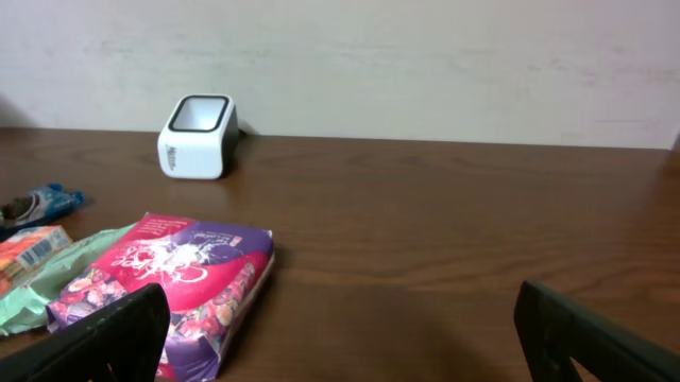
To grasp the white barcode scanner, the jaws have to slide left.
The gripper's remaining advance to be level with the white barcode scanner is 36.5 cm.
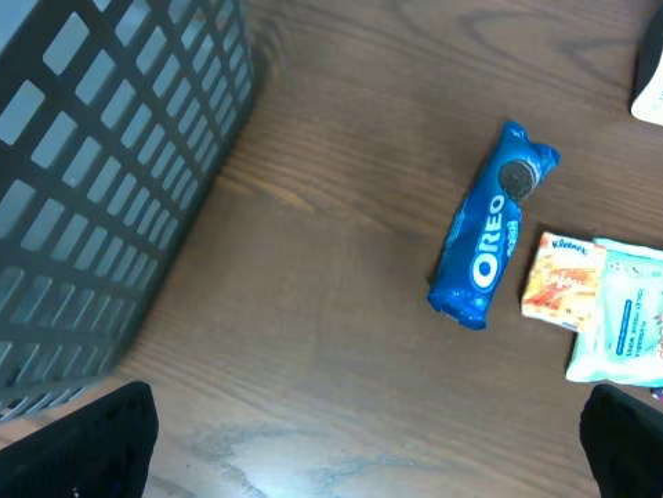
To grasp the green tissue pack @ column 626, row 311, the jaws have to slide right.
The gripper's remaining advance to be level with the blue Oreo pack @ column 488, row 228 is 28.1 cm.
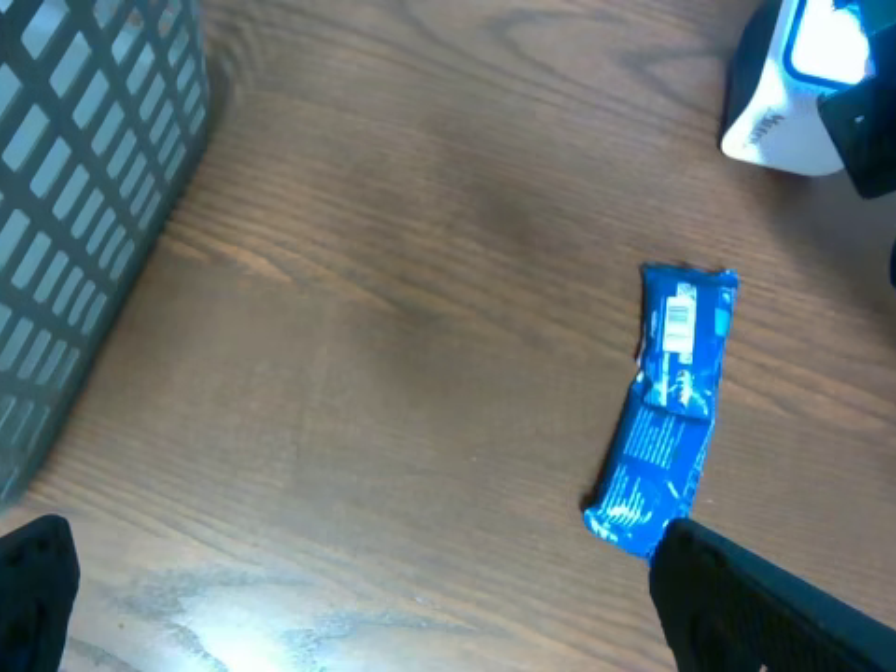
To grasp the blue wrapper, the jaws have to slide right.
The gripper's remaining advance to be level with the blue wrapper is 24.7 cm.
